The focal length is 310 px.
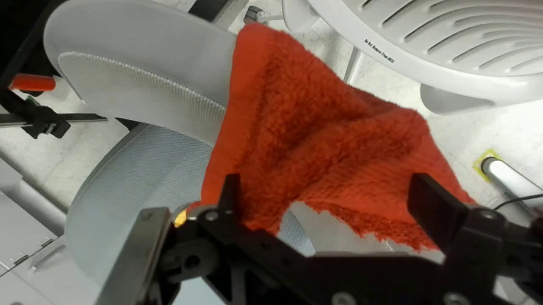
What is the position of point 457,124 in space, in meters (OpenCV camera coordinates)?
(0.611, -0.091, 1.019)

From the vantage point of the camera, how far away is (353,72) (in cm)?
90.7

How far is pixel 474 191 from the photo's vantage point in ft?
3.43

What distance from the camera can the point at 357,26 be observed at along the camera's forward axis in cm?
46.8

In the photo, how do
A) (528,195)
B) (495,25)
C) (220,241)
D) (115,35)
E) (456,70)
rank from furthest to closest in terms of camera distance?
1. (528,195)
2. (456,70)
3. (495,25)
4. (115,35)
5. (220,241)

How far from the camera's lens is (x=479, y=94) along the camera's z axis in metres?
0.48

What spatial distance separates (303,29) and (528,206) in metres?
0.97

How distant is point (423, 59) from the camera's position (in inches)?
17.69

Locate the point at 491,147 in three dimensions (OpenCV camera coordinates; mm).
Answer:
(729, -16, 1029)

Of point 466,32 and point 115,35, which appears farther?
point 466,32

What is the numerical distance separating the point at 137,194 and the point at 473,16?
24.30 inches

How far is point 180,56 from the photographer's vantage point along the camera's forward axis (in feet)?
0.58

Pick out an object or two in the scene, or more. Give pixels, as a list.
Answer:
- towel (314, 123)

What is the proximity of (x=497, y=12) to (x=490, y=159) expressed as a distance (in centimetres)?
86.0

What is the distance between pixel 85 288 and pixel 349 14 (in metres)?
0.95

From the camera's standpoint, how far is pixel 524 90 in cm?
45.8

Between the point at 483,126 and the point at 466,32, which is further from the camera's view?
the point at 483,126

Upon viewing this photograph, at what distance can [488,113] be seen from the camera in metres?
1.01
